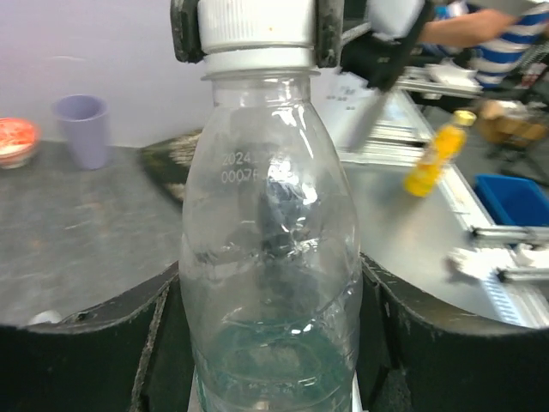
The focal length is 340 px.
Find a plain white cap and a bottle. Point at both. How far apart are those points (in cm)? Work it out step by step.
Plain white cap: pixel (249, 34), depth ≈ 7.8 cm
Bottle: pixel (271, 278), depth ≈ 8.5 cm
Difference in the image plane ≈ 5.8 cm
Depth difference = 8.5 − 7.8 = 0.7 cm
Distance = √(difference in the image plane² + depth difference²) = √(5.8² + 0.7²) = 5.8 cm
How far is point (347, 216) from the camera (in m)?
0.10
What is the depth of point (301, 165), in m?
0.09
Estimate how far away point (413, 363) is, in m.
0.07
